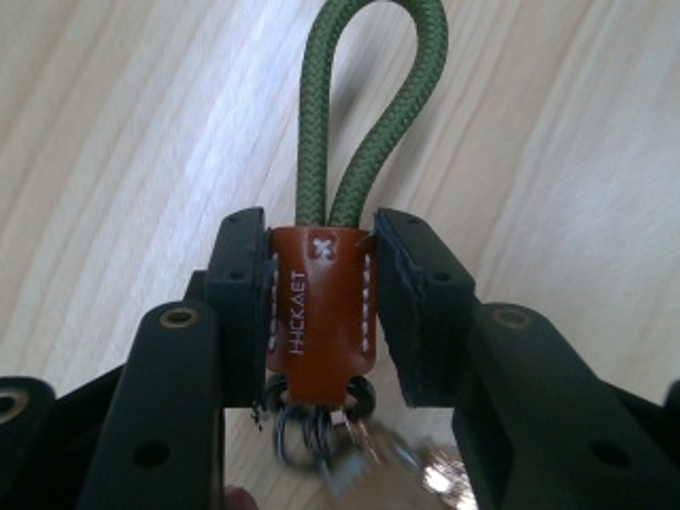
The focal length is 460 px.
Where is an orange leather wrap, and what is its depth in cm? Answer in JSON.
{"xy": [319, 347], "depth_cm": 8.9}
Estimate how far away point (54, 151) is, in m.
0.136
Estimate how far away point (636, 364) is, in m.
0.130
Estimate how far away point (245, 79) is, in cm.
13.7
